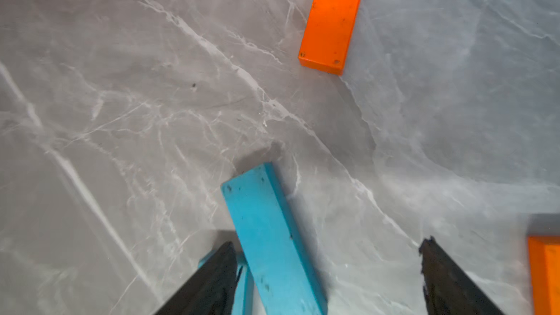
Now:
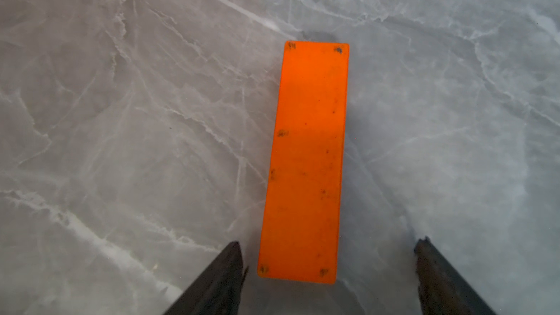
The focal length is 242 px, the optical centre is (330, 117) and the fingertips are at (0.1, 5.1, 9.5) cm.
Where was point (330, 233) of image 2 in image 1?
[344, 42]
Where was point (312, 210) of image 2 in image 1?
[335, 28]
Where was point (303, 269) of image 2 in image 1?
[325, 58]
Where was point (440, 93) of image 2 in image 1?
out of view
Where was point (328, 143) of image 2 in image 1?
out of view
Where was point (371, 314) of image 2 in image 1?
[358, 102]
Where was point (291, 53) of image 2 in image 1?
out of view
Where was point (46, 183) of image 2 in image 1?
out of view
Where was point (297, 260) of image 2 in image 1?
[322, 51]
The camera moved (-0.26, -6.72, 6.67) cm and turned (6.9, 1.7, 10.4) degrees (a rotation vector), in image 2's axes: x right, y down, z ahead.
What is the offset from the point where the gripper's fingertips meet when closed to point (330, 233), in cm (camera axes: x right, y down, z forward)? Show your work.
Match in image 1: (344, 42)
Lens distortion: small, but non-square pixels can throw off triangulation
Depth by eye ≈ 8.9 cm
Right of the camera ≈ 0.0 cm
Down from the camera ≈ 4.0 cm
Offset = (right, down, depth) - fingertips = (0.0, 4.0, 8.9) - (0.1, 5.1, 9.5) = (-0.1, -1.1, -0.6) cm
If I closed now, would that point be between the fingertips? maybe
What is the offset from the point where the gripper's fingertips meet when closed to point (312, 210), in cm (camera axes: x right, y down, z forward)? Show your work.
Match in image 1: (335, 28)
Lens distortion: small, but non-square pixels can throw off triangulation
Depth by eye ≈ 9.1 cm
Right of the camera ≈ -0.7 cm
Down from the camera ≈ 3.2 cm
Offset = (right, down, depth) - fingertips = (-0.7, 3.2, 9.1) - (0.1, 5.1, 9.5) = (-0.8, -1.9, -0.4) cm
If I closed now, would that point be between the fingertips? no
